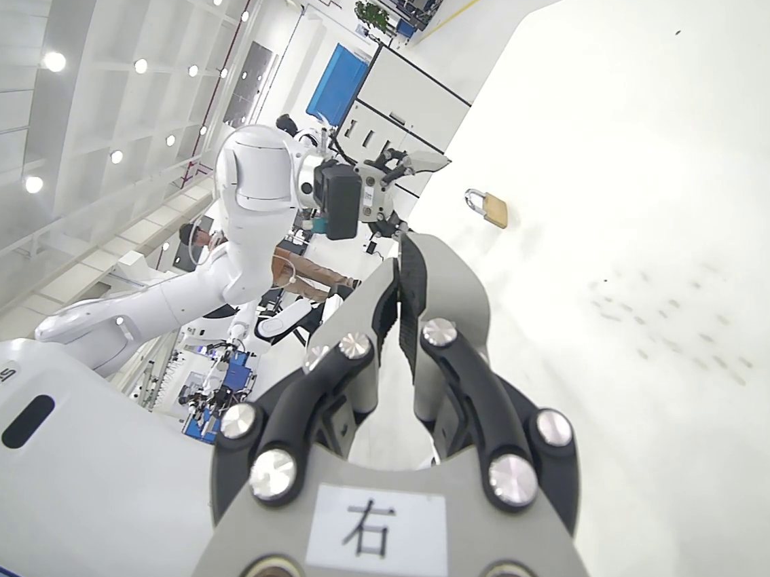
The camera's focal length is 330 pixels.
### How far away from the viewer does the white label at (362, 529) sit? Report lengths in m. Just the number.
0.051

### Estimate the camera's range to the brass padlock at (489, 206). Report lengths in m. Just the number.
0.428

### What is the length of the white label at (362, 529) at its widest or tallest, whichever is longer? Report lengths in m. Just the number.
0.022

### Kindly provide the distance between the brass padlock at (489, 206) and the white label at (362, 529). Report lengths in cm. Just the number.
41.7

